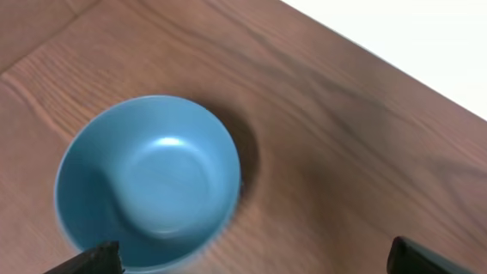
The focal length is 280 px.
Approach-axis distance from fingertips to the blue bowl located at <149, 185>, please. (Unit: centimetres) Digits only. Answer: 19.4
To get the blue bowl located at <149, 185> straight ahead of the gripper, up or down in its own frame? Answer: down
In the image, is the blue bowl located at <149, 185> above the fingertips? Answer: yes
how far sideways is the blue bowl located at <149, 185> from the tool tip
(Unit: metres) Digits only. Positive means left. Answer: +0.112
